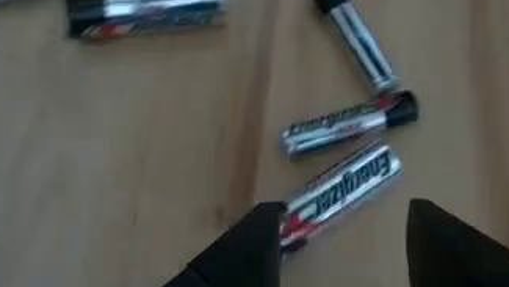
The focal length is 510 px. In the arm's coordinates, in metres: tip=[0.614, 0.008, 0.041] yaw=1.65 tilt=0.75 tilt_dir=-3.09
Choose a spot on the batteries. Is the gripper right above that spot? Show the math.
Batteries: at (337, 190)
Spot straight below the gripper: (316, 252)
Offset right in the image ~ 0.006 m
Offset up in the image ~ 0.017 m
Image right, in the arm's axes = (cos(yaw), sin(yaw)) = (cos(1.65), sin(1.65)) = (-0.079, 0.997)
Image up, in the arm's axes = (-sin(yaw), cos(yaw)) = (-0.997, -0.079)
Move = offset right * image right + offset up * image up = 0.006 * (-0.079, 0.997) + 0.017 * (-0.997, -0.079) = (-0.017, 0.005) m
New position = tip + move = (0.614, 0.008) + (-0.017, 0.005) = (0.597, 0.013) m
Distance to move = sqrt((-0.017)**2 + 0.005**2) = 0.018 m
Lined up (within 0.02 m)? 0.018 < 0.02, so yes
